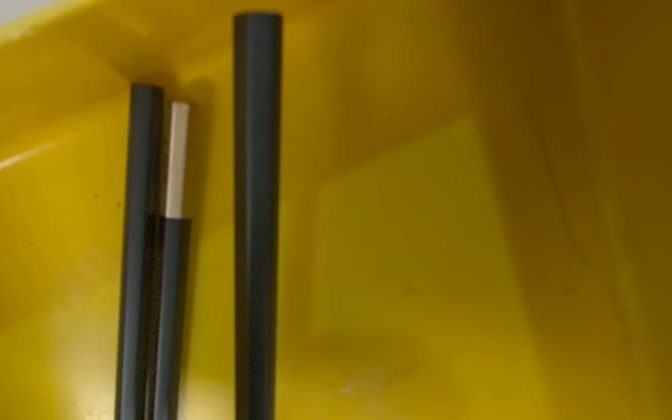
Q1. How far off is the yellow drawer @ (489, 209) from whoever took this picture? Give it in cm.
A1. ~13.9cm

Q2. How far off is the point at (207, 224) from whoever took this picture? Give it in cm.
A2. ~11.5cm

Q3. How far off is the point at (547, 410) from whoever took this picture? Give it in cm.
A3. ~15.2cm

Q4. How far off is the point at (87, 255) from whoever took this picture? Give it in cm.
A4. ~10.6cm

Q5. How far off is the point at (472, 101) from whoever took this picture? Give it in cm.
A5. ~13.4cm

